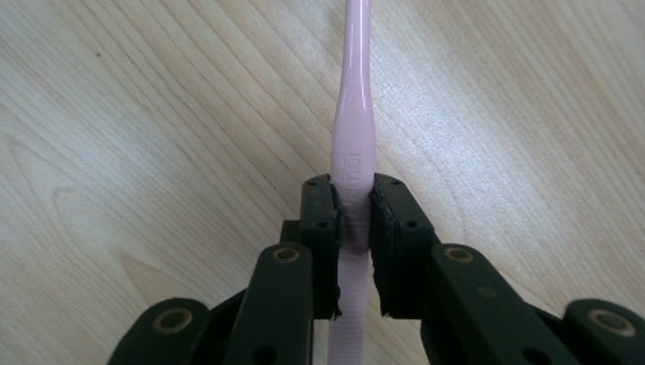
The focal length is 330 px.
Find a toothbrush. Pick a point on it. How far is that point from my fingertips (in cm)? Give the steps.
Where the fingertips would meet: pixel (347, 207), depth: about 11.2 cm
Toothbrush: pixel (352, 139), depth: about 9.2 cm
Ahead = object depth - fingertip depth = 9.2 - 11.2 = -2.0 cm
Right of the fingertips: about 0.0 cm
Down from the fingertips: about -2.1 cm
Straight-line distance = sqrt(ahead^2 + right^2 + down^2) = sqrt((-2.0)^2 + 0.0^2 + (-2.1)^2) = 2.9 cm
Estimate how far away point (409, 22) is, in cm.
13.7
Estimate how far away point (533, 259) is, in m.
0.149
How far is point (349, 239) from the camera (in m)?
0.098
